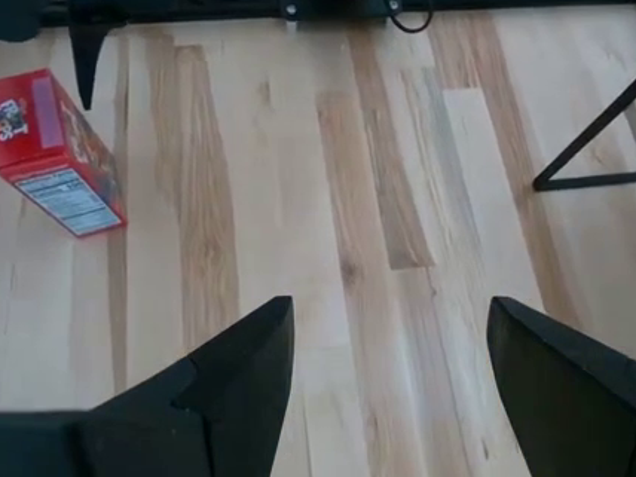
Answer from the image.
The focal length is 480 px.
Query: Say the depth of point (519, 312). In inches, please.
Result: 3.7 in.
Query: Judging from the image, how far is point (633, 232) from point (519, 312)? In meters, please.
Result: 0.445 m.
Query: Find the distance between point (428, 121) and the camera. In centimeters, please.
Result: 47.9 cm.
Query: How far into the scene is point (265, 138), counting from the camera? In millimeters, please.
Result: 462 mm.
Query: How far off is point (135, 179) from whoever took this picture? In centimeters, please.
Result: 44.2 cm.
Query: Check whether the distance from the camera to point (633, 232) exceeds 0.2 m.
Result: Yes.
